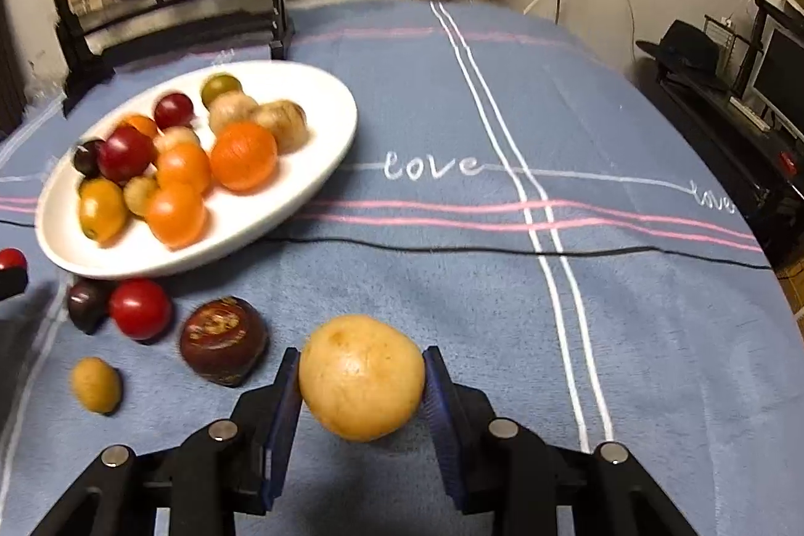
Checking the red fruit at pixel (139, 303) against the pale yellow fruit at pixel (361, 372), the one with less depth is the pale yellow fruit.
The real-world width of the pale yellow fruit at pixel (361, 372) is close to 3.7 cm.
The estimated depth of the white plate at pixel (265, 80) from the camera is 31.1 cm.
